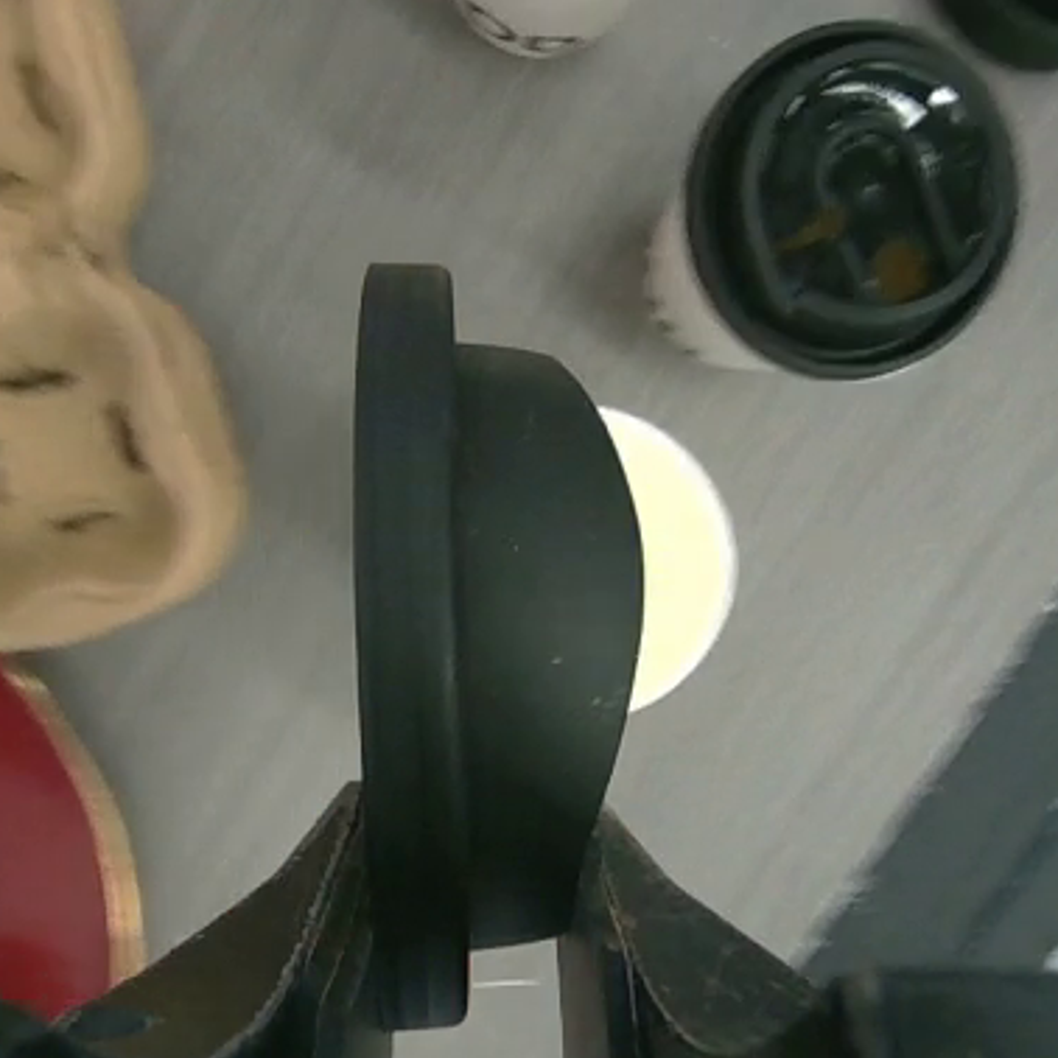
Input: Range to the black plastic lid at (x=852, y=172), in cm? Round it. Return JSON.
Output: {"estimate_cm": 27}
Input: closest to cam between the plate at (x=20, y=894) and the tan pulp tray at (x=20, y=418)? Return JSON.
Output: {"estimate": "tan pulp tray"}
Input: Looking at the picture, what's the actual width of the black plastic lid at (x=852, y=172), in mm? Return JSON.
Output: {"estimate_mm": 86}
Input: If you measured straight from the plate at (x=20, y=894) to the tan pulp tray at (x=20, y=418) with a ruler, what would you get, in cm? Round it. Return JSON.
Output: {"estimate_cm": 18}
